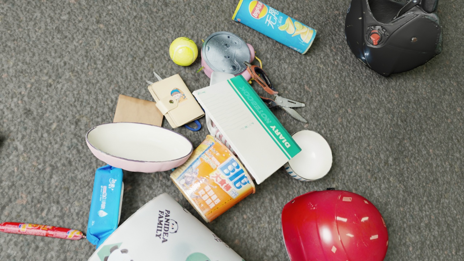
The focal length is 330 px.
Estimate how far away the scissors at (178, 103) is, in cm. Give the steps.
Opposite edges: (153, 72), (188, 123)
Real span across the view ≈ 14.0 cm
Span in the image = √((188 - 153)² + (123 - 72)²) = 62 px
Depth = focal length · real span / span in the image = 330 · 14.0 / 62 = 74.5 cm
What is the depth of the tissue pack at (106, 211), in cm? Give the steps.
Opposite edges: (109, 165), (96, 248)
Real span across the view ≈ 15.6 cm
Span in the image = √((109 - 96)² + (248 - 165)²) = 84 px
Depth = focal length · real span / span in the image = 330 · 15.6 / 84 = 61.3 cm
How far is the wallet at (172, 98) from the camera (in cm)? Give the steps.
Opposite edges: (156, 76), (187, 123)
Real span across the view ≈ 12.3 cm
Span in the image = √((187 - 156)² + (123 - 76)²) = 56 px
Depth = focal length · real span / span in the image = 330 · 12.3 / 56 = 72.5 cm
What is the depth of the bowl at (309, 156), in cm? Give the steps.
Opposite edges: (307, 129), (307, 181)
Real span across the view ≈ 11.9 cm
Span in the image = 181 - 129 = 52 px
Depth = focal length · real span / span in the image = 330 · 11.9 / 52 = 75.5 cm
